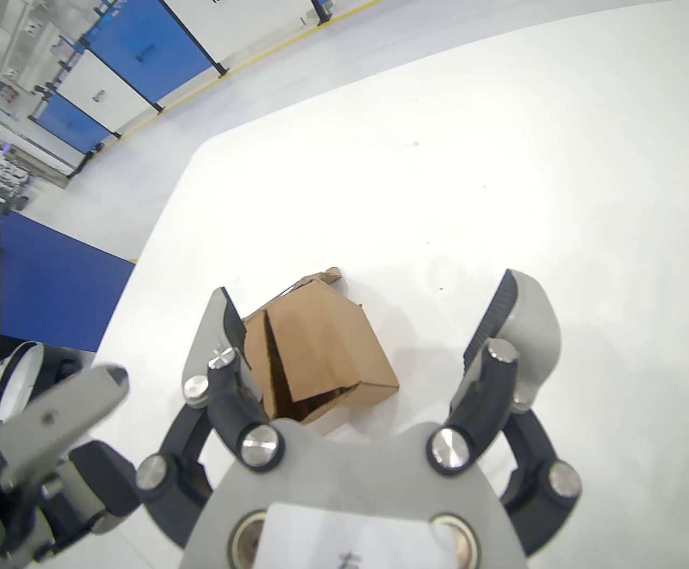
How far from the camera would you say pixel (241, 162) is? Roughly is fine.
467 mm

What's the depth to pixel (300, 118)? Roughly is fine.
440 mm

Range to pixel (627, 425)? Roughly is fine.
142 mm

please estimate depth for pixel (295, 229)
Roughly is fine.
328 mm

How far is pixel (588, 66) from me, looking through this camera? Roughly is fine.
251 mm

